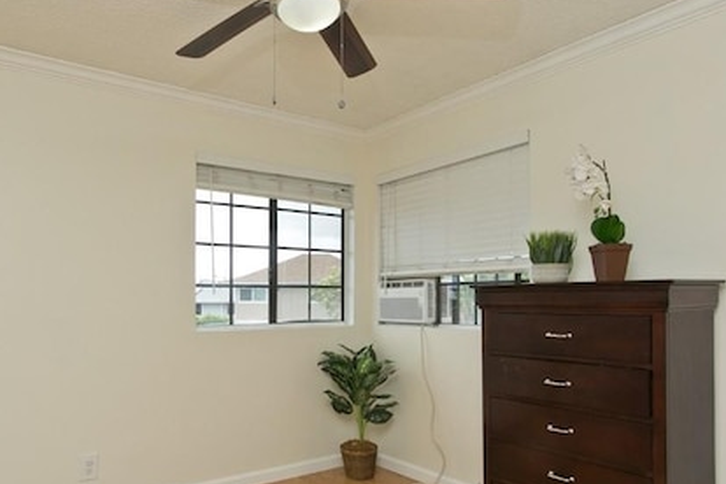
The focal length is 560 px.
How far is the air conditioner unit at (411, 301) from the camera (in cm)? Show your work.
Edges: (378, 301), (437, 301)
Real size ~ 37.1 cm
Size in pixels = 437 - 378 = 59 px
Distance from the camera = focal length * real size / size in pixels = 560 * 37.1 / 59 = 352.1 cm
